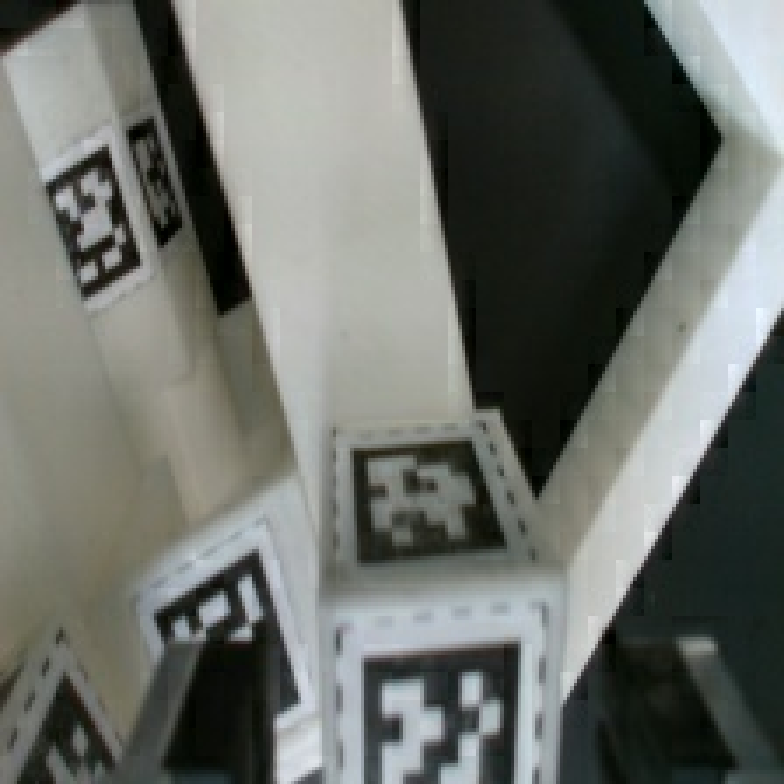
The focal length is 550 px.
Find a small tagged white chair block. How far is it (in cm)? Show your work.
Location: (442, 593)
Edges: (323, 598), (561, 598)
Size in pixels = 561 - 323 = 238 px
Real size ≈ 2.7 cm
Distance = focal length × real size / size in pixels = 550 × 2.7 / 238 = 6.2 cm
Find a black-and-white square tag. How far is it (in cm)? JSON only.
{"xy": [145, 138], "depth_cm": 15.9}
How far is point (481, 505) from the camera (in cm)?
7.6
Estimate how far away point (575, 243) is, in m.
0.194
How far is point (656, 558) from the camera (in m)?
0.222
